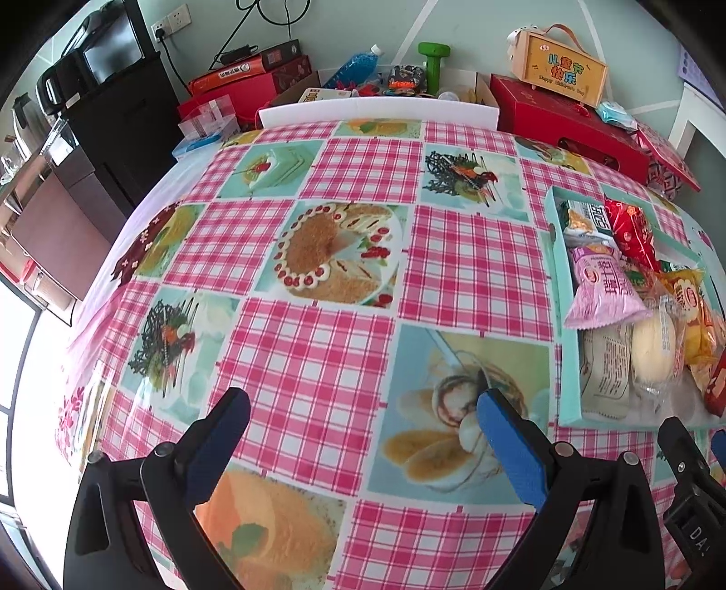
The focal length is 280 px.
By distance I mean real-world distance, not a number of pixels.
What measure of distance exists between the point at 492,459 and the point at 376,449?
73 millimetres

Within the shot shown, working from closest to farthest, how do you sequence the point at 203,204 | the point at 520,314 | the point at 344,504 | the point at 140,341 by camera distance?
1. the point at 344,504
2. the point at 520,314
3. the point at 140,341
4. the point at 203,204

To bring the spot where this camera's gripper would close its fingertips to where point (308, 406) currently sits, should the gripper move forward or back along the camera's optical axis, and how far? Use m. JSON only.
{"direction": "forward", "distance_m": 0.042}

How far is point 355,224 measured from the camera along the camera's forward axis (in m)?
0.25

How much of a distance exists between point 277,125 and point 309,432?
488mm

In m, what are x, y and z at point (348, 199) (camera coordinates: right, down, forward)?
(-0.013, -0.115, 0.265)

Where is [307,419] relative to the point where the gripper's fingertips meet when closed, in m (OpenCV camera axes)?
(-0.035, 0.034, 0.038)

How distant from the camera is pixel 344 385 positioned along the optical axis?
0.18m

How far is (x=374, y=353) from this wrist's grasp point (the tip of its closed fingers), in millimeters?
56

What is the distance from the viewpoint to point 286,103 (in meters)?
0.44

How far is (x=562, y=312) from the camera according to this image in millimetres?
177

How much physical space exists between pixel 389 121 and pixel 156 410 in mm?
441

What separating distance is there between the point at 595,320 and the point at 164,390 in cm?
32.7

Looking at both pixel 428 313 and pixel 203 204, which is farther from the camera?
pixel 203 204

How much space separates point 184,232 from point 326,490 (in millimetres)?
313

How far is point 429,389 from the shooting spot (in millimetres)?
170

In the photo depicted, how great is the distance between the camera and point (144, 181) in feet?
1.55

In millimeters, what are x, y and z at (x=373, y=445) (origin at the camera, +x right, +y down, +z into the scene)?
(7, 81, 157)

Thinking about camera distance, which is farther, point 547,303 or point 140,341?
point 140,341

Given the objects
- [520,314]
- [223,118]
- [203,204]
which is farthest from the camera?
[223,118]

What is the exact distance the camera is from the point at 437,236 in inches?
9.07

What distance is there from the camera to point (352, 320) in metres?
0.20

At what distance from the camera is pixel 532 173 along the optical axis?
0.853ft

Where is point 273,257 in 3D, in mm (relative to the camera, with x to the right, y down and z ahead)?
(-79, -50, 237)

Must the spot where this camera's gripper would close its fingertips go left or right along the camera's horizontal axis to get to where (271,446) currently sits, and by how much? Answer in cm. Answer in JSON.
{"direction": "left", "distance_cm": 5.9}

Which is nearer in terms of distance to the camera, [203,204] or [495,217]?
[495,217]

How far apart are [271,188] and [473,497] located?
0.35m
